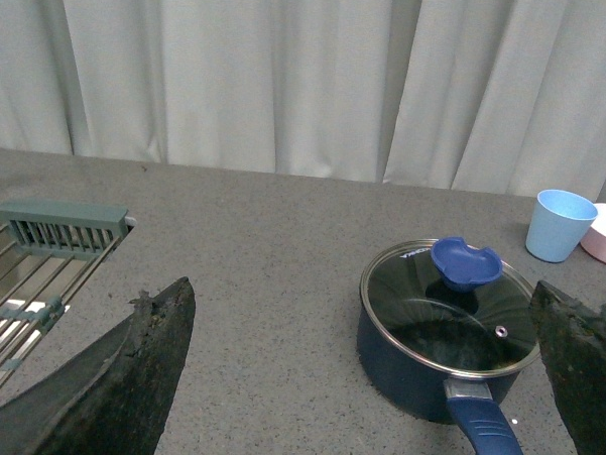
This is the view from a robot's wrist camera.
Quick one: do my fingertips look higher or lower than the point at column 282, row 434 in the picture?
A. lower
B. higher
B. higher

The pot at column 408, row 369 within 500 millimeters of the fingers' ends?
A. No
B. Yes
B. Yes

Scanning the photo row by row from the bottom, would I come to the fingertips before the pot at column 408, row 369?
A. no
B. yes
A. no

